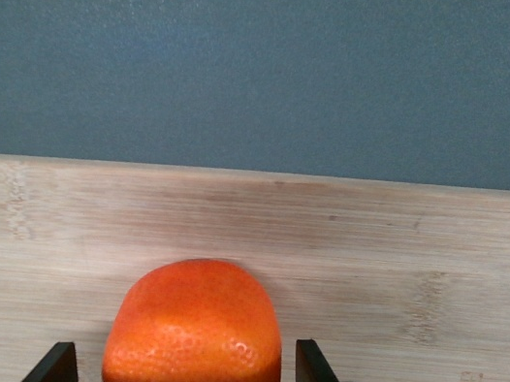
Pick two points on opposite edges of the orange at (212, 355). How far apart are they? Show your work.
Physical size ~ 6.2 cm
Endpoints: (104, 355), (280, 355)
Apparent size = 280 - 104 = 176 px
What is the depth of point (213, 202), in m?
0.16
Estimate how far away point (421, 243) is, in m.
0.16
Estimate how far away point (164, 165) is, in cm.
16.6
